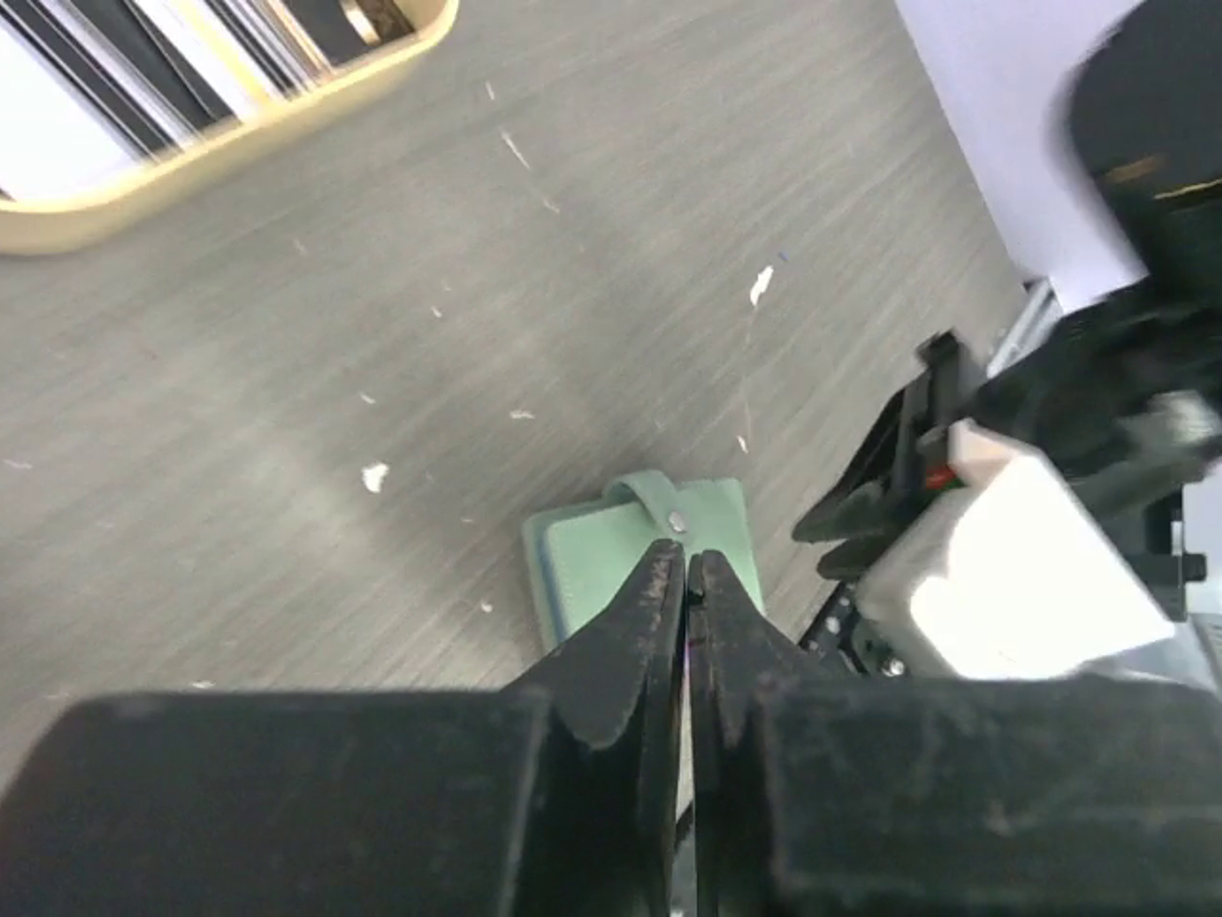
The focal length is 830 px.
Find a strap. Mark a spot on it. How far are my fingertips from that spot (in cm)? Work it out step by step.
Where the fingertips would meet: pixel (682, 562), depth ≈ 14.9 cm
Strap: pixel (644, 486), depth ≈ 34.3 cm
Ahead = object depth - fingertip depth = 34.3 - 14.9 = 19.4 cm
Right of the fingertips ≈ -1.9 cm
Down from the fingertips ≈ -0.9 cm
Distance = √(ahead² + right² + down²) = √(19.4² + (-1.9)² + (-0.9)²) = 19.5 cm
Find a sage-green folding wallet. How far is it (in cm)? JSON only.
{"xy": [587, 539], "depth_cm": 31.8}
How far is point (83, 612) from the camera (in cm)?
22.5
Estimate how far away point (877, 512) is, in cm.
26.2
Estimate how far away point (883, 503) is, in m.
0.24
